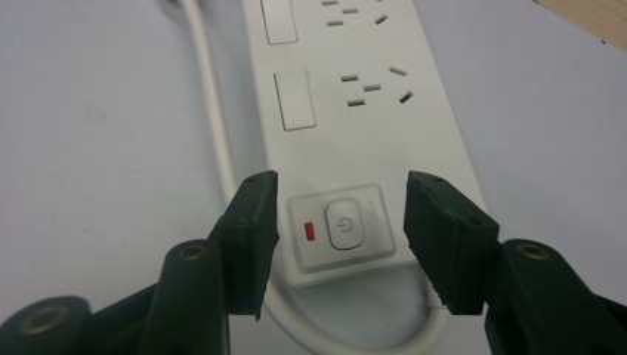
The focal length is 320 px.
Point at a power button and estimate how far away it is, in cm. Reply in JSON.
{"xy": [342, 215], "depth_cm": 12.4}
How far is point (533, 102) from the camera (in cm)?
17.7
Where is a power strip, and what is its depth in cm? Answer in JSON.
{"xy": [360, 124], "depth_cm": 13.8}
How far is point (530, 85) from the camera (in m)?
0.181
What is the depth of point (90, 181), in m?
0.148
